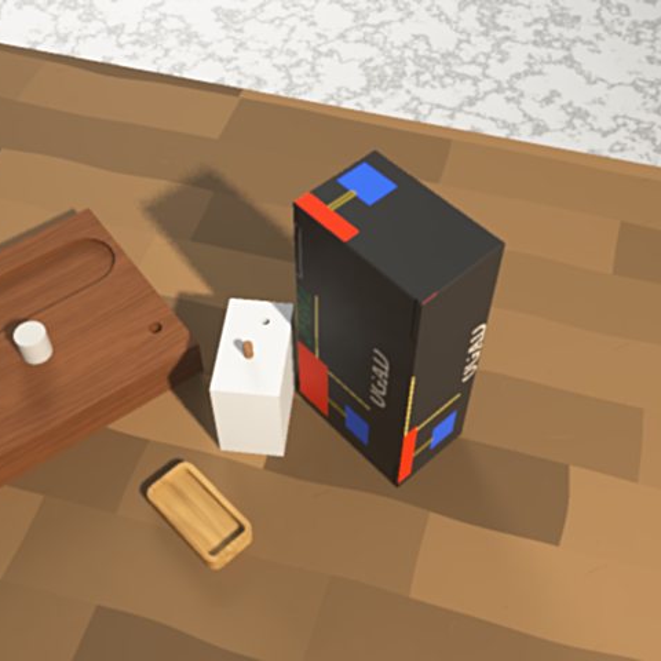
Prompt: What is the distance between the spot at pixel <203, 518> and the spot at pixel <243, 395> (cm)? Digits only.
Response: 8.6

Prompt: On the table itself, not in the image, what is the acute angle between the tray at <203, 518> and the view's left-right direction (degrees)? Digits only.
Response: 46

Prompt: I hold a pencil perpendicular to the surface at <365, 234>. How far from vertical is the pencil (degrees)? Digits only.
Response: 0

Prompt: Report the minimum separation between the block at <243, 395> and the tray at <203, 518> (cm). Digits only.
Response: 2.4

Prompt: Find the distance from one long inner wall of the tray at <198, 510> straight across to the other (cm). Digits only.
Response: 2.8

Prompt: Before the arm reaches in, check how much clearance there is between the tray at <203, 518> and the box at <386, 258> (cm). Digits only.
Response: 8.8

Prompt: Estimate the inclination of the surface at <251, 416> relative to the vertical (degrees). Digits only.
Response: 0

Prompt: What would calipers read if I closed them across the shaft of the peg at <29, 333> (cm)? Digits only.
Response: 2.0

